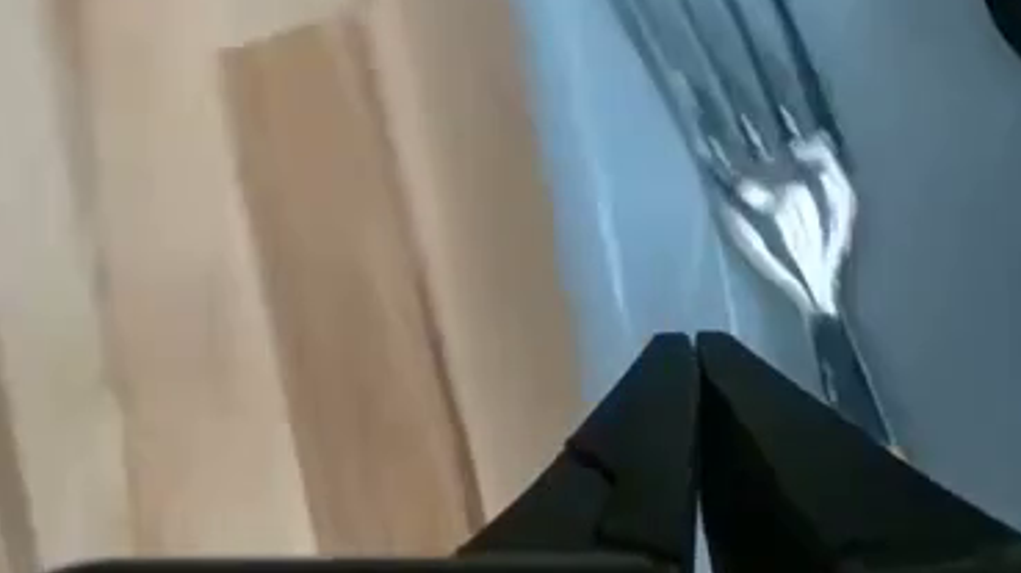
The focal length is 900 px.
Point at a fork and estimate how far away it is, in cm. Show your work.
Position in the image: (718, 45)
Opposite edges: (711, 207), (841, 140)
Size in the image = sqrt((841 - 711)^2 + (207 - 140)^2) = 146 px
Actual size ≈ 2.4 cm
Distance from the camera = focal length * actual size / size in the image = 900 * 2.4 / 146 = 14.8 cm
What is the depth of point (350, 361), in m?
0.186
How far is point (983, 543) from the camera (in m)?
0.059
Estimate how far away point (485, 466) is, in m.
0.176
